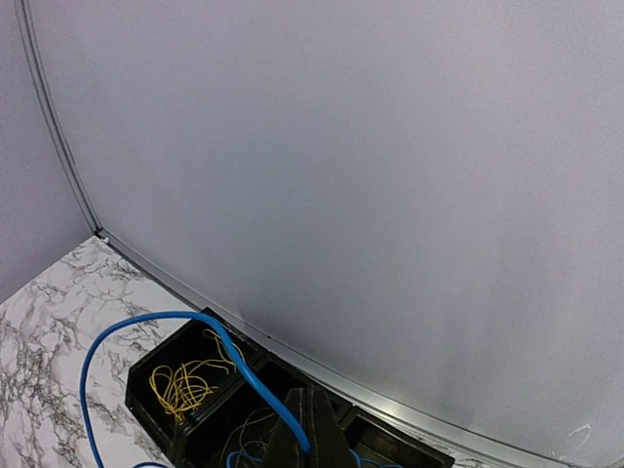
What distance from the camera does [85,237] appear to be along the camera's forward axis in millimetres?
830

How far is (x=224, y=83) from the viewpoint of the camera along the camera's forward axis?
27.3 centimetres

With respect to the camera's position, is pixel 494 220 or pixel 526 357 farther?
pixel 526 357

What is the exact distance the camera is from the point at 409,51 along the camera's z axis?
0.173 metres

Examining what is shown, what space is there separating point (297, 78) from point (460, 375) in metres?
0.310

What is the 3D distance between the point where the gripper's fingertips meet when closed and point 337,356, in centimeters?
33.5

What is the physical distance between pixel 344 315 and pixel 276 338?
0.177 m

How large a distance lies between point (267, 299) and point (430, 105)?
321 mm

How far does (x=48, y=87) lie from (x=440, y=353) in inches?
36.67

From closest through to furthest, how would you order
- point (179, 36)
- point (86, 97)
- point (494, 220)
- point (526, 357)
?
point (494, 220) < point (526, 357) < point (179, 36) < point (86, 97)

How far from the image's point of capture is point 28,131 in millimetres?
613

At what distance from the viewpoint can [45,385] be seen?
0.415 m

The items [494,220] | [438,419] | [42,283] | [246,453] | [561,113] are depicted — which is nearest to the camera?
[561,113]

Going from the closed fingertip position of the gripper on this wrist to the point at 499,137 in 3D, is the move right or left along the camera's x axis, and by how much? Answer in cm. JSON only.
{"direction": "right", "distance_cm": 11.3}

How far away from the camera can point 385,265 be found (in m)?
0.277

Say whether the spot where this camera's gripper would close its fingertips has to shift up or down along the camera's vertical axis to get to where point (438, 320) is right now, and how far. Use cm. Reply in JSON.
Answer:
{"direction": "down", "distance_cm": 2.6}

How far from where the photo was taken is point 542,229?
17.7 centimetres

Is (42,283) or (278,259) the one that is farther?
(42,283)

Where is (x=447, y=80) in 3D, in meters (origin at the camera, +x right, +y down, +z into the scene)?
(0.083, -0.087, 0.170)

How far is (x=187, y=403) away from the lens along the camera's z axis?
0.392 metres

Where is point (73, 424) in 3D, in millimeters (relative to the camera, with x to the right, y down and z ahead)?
(-344, 288, 364)

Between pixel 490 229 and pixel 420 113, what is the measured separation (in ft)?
0.294

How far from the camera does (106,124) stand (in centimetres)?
46.4

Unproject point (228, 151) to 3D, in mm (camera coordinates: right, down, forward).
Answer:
(-74, -79, 319)

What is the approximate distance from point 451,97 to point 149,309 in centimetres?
57.3

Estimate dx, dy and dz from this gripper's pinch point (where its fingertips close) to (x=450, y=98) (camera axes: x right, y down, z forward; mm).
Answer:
(85, -130, 81)

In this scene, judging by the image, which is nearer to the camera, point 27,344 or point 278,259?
point 278,259
